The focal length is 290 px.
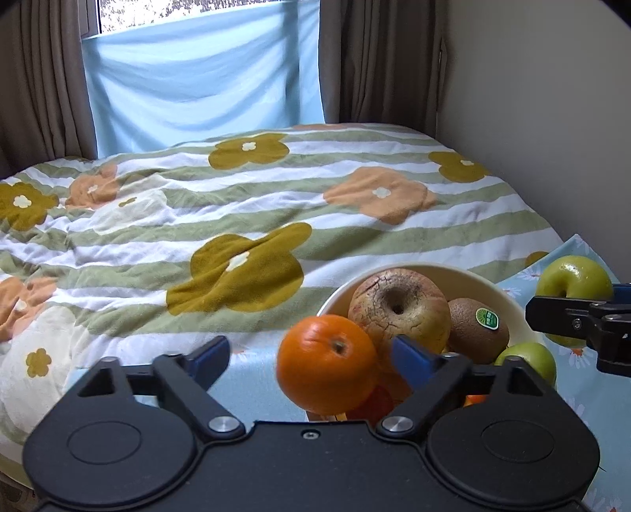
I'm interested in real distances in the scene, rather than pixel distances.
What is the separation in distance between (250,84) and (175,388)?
4.672 ft

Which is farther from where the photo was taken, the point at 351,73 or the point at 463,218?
the point at 351,73

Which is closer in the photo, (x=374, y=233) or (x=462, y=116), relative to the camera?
(x=374, y=233)

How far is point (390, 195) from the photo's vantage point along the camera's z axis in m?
0.718

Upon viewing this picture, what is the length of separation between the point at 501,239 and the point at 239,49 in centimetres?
127.6

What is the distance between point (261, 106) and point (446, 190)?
3.159 ft

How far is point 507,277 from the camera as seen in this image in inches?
19.95

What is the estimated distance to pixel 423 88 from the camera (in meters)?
1.123

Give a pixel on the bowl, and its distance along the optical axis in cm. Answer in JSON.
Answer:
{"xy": [485, 286], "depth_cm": 22.9}

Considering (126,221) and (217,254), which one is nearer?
(217,254)

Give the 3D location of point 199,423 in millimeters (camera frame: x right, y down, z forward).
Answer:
(-27, 37, 61)

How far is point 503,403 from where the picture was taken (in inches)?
2.44

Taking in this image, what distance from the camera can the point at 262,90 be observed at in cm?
118.2

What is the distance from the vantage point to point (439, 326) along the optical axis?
6.81 inches

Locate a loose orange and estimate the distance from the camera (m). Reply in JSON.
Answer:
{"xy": [326, 362], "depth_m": 0.140}

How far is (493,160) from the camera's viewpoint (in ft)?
3.115

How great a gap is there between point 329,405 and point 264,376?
85 millimetres

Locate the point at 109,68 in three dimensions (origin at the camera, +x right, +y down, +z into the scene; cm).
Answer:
(-92.1, -93.6, 85.0)

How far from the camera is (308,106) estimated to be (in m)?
1.300
